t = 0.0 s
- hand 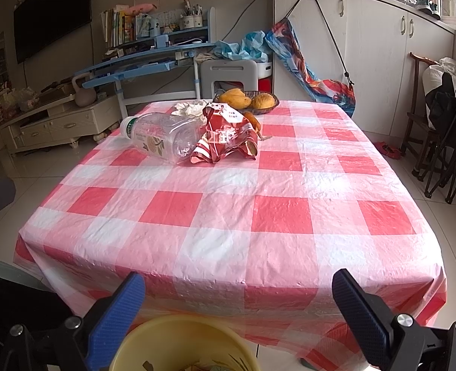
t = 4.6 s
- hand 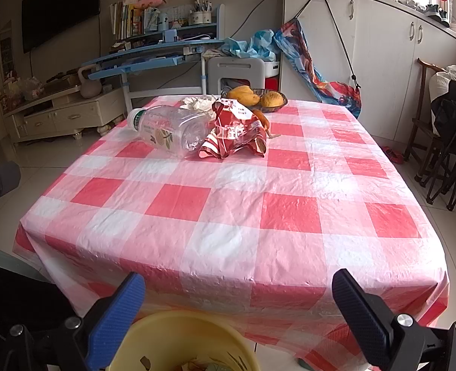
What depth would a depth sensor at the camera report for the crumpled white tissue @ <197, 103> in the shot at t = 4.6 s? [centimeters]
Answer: The depth is 41.4 cm.
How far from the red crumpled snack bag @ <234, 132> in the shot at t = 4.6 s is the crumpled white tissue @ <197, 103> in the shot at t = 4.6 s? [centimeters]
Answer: Roughly 12.8 cm.
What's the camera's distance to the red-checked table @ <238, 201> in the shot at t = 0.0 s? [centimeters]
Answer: Its depth is about 23.8 cm.
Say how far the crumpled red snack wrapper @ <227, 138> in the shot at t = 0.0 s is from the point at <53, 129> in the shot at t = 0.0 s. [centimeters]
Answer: 187.8 cm
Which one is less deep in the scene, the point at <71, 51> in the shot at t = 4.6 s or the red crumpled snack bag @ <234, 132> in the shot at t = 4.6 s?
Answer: Pretty sure it's the red crumpled snack bag @ <234, 132> in the shot at t = 4.6 s.
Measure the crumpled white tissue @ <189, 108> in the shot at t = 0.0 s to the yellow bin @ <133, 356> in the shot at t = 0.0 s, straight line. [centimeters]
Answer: I get 43.7 cm.
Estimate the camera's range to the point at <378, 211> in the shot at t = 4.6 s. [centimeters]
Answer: The point at <378, 211> in the shot at t = 4.6 s sits about 20.9 cm away.
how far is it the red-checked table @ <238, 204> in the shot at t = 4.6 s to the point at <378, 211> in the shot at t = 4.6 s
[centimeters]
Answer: About 15.2 cm.
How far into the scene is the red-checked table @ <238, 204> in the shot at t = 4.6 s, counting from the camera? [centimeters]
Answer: The camera is 22.7 cm from the red-checked table @ <238, 204> in the shot at t = 4.6 s.
